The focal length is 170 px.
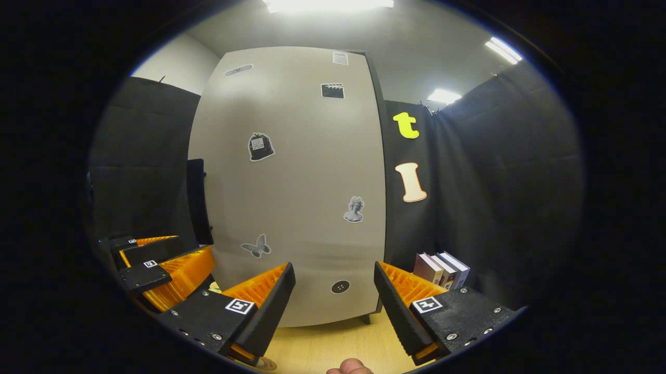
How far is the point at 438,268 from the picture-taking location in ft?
1.188

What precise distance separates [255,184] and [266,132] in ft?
0.287

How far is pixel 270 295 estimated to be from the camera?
0.086 m

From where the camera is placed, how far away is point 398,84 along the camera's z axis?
130.0cm

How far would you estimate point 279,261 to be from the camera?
0.224 metres

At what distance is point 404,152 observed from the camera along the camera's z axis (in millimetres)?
1024

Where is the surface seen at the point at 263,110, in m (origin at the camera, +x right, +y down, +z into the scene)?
(-0.110, -0.142, 0.212)

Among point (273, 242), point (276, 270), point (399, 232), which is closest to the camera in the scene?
point (276, 270)

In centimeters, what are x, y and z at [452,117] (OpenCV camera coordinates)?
(92.3, -65.6, 92.5)

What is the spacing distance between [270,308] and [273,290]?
2.0 cm

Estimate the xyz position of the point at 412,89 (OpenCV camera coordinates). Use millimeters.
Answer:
(827, -1218, 1295)

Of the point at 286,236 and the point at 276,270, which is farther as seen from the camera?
the point at 286,236

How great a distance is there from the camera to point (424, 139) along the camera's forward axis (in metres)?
1.087

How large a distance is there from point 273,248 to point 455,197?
40.99 inches

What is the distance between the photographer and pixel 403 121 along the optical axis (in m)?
1.152

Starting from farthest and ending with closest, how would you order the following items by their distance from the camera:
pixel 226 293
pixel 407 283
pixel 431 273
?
1. pixel 431 273
2. pixel 407 283
3. pixel 226 293

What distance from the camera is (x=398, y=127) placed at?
1.124 metres

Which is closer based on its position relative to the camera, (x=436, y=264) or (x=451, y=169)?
(x=436, y=264)

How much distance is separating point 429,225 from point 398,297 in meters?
0.935

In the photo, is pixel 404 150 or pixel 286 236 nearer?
pixel 286 236

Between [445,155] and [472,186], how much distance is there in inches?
13.38

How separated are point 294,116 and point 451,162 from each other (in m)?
1.119

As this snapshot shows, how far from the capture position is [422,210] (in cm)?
86.7
